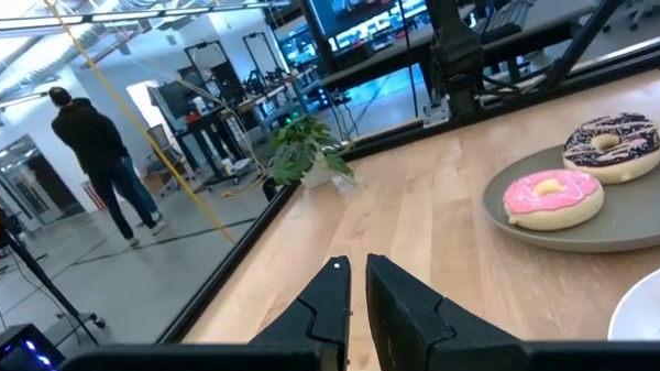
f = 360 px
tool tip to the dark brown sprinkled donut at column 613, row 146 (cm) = 40
